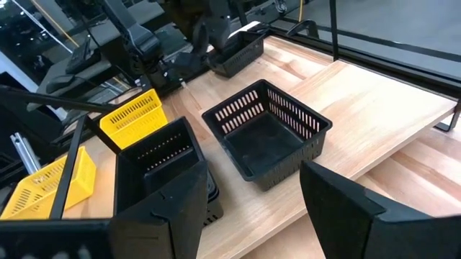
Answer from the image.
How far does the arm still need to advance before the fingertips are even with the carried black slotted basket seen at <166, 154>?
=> 9.0 in
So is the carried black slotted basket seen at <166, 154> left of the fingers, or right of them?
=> left
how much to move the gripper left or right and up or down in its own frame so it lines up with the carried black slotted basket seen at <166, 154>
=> 4.6 in to the left / 4.1 in down
